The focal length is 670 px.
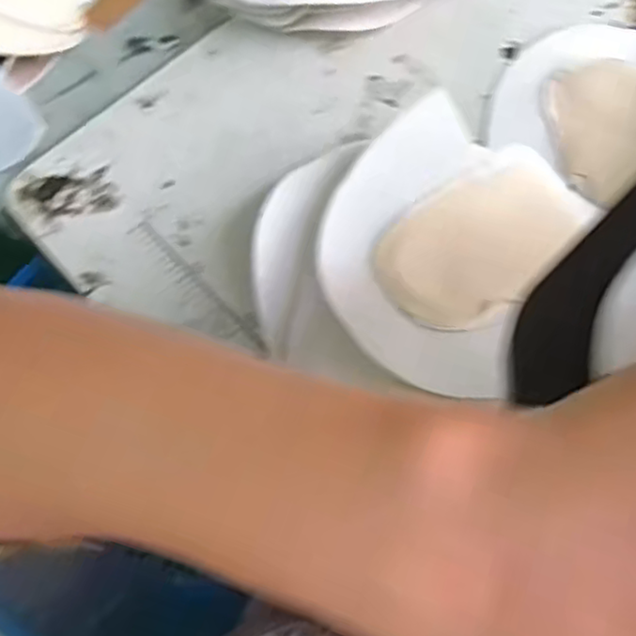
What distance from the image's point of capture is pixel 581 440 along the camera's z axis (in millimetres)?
129

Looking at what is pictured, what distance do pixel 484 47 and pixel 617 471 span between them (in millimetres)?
390

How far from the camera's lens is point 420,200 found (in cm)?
35.7

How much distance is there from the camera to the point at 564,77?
1.357ft

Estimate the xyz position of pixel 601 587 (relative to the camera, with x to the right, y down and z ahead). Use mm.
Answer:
(51, 49, 120)

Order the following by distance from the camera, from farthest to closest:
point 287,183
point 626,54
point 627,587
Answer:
1. point 626,54
2. point 287,183
3. point 627,587

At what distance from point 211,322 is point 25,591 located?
1.668ft

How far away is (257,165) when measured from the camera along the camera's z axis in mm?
442

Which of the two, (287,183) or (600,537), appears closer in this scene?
(600,537)

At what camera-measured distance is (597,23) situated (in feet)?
1.443

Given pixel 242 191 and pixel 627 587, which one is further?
pixel 242 191

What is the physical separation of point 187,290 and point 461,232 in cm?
17.1

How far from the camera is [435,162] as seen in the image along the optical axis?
1.192ft

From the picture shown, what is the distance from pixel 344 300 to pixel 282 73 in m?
0.206

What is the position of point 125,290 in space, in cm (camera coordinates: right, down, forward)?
(-11.5, -1.8, 42.5)

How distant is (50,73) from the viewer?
51.2cm

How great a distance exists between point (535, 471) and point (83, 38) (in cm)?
51.0

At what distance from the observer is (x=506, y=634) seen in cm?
12.4

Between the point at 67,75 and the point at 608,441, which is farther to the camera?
the point at 67,75

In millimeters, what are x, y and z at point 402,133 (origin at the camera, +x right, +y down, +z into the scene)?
(48, -105, 370)

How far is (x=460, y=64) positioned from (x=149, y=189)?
0.224 m

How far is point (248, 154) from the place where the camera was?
44.6 centimetres

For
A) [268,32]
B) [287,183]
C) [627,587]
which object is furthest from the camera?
[268,32]
